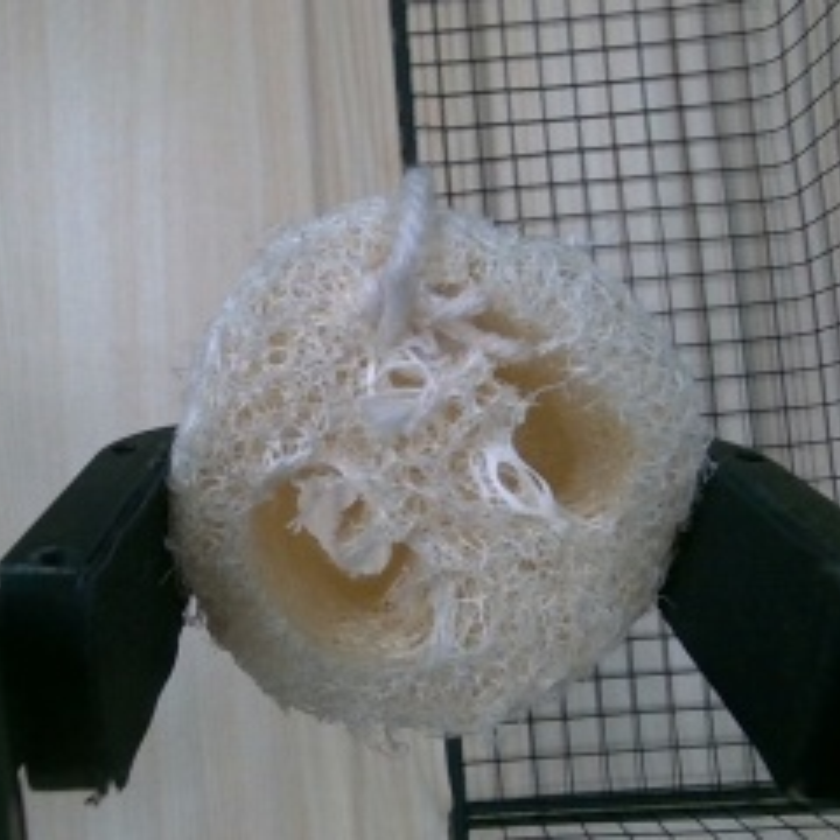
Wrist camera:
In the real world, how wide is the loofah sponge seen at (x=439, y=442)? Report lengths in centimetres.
5.5
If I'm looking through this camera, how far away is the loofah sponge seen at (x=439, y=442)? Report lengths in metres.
0.078
